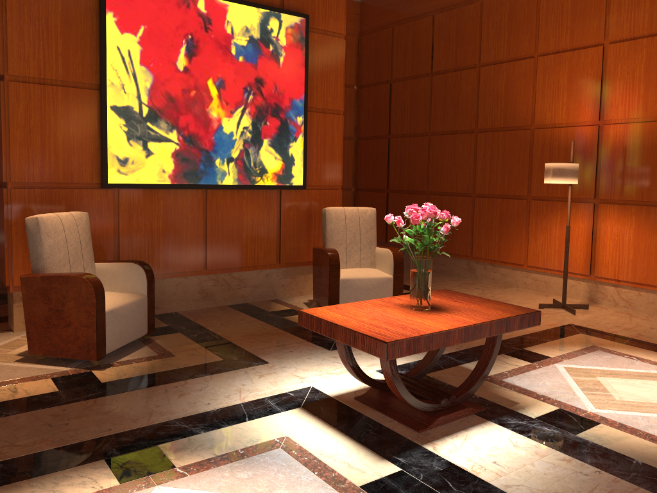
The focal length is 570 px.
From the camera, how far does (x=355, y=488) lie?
90.9 inches

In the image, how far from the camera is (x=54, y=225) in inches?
154

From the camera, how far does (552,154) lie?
625 centimetres

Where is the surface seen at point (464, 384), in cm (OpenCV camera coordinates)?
(76, 89, 316)

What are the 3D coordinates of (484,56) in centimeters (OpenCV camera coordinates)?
(190, -204, 696)

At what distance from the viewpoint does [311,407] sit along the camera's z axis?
10.2 ft

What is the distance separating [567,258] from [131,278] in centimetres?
405

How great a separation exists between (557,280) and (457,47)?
125 inches

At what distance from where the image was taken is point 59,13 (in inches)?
174

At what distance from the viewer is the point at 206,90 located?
16.7 feet

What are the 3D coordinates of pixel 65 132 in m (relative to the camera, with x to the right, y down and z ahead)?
(-2.09, -0.72, 4.50)

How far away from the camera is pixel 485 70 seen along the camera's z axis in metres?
6.95

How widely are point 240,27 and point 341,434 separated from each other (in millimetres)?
3860

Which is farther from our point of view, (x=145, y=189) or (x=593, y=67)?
(x=593, y=67)

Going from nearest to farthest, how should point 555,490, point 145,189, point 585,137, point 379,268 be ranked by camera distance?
point 555,490 < point 145,189 < point 379,268 < point 585,137

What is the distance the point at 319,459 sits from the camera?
8.33 feet

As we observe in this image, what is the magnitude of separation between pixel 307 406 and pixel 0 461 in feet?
4.80

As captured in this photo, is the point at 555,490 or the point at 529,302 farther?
the point at 529,302

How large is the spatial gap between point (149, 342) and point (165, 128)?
1.84 metres

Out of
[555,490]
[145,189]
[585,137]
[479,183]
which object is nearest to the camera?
[555,490]

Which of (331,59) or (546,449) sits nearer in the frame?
(546,449)

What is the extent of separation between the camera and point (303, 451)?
2.61 meters

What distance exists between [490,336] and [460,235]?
14.8 ft
